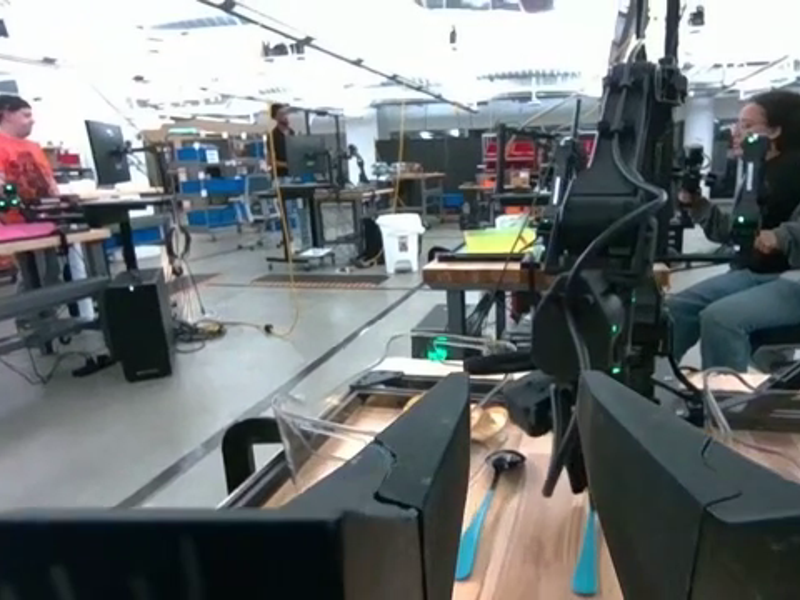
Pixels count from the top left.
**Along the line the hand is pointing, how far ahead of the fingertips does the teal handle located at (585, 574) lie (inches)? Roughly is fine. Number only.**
9

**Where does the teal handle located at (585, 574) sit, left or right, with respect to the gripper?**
right

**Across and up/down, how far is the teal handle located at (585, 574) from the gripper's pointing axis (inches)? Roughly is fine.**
3 right, then 11 down

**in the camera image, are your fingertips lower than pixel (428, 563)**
no

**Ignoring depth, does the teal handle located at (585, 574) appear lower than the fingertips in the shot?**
yes

